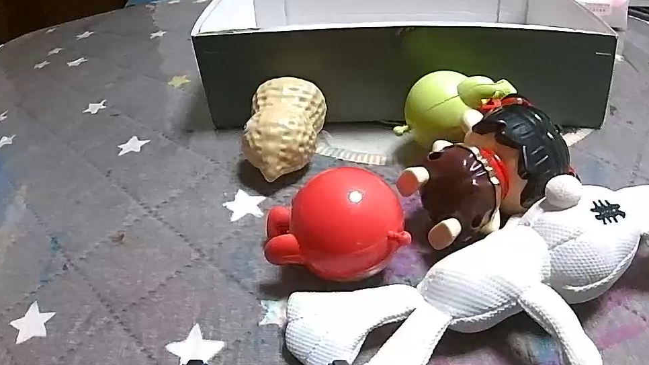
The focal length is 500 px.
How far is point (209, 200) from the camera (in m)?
0.285
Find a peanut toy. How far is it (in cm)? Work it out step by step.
Pixel: (282, 126)
Opposite edges: (248, 119), (318, 140)
Apparent size = √((318 − 248)² + (140 − 119)²) = 73 px
Actual size ≈ 4.1 cm
Depth = focal length × actual size ÷ apparent size = 500 × 4.1 ÷ 73 = 28.1 cm
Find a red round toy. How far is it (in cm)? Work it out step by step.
Pixel: (346, 224)
Opposite edges: (264, 245), (403, 209)
Apparent size = √((403 − 264)² + (245 − 209)²) = 144 px
Actual size ≈ 6.0 cm
Depth = focal length × actual size ÷ apparent size = 500 × 6.0 ÷ 144 = 20.8 cm
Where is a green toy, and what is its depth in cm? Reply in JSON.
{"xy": [440, 103], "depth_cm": 25.1}
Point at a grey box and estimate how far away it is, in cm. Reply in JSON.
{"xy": [400, 76], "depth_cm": 29.3}
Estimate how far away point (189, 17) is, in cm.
58.0
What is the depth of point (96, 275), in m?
0.253
